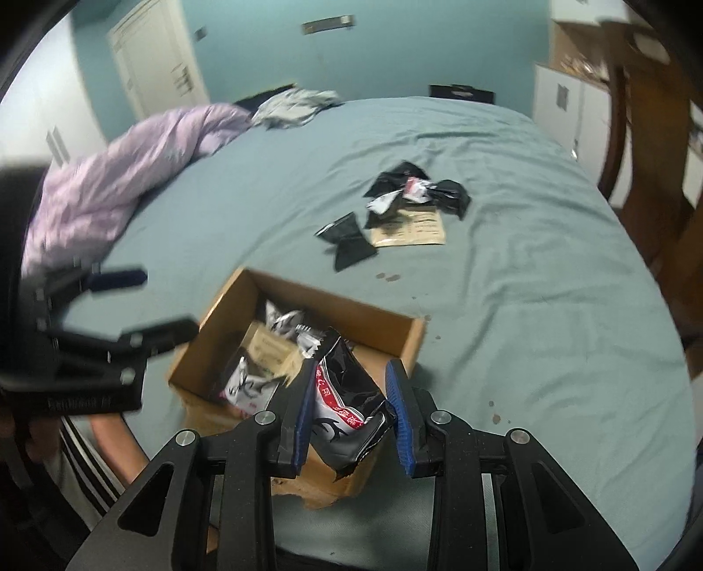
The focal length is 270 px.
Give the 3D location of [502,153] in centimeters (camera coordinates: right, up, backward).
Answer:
(32.0, 31.0, -45.0)

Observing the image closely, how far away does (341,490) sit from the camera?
0.134 meters

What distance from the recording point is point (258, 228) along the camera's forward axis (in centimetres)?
39.2

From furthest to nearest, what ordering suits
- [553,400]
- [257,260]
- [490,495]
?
[257,260] > [553,400] > [490,495]

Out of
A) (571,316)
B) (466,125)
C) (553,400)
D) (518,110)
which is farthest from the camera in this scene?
(518,110)

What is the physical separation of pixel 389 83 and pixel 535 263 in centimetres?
171.4

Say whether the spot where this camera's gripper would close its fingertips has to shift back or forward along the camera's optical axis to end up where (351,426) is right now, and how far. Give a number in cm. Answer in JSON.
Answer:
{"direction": "back", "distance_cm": 2.6}

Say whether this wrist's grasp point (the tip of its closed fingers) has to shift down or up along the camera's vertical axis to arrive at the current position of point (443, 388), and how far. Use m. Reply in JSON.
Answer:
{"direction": "down", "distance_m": 0.043}

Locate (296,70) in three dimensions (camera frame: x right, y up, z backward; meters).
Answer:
(-0.378, 1.559, -1.327)

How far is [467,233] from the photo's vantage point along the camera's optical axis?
32.3 centimetres

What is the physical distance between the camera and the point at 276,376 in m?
0.232

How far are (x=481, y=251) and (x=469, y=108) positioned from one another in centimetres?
71.9

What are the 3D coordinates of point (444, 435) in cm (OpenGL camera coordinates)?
(2.6, -3.9, -6.7)

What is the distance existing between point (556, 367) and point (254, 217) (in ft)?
1.526

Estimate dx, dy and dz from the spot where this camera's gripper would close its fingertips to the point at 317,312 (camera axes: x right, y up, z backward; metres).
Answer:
(-0.032, 0.025, -0.114)

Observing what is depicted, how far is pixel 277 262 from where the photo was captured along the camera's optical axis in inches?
13.43

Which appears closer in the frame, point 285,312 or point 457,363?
point 457,363

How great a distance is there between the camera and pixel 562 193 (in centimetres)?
35.2

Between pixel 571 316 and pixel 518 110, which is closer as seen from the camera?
pixel 571 316

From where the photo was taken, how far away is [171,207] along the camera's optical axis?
518 mm

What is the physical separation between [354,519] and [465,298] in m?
0.238

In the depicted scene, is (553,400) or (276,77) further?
(276,77)

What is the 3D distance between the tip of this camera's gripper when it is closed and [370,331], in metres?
0.105

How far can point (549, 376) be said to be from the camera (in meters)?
0.201

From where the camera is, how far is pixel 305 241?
356 mm

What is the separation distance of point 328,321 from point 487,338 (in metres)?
0.154

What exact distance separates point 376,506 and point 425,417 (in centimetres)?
15.9
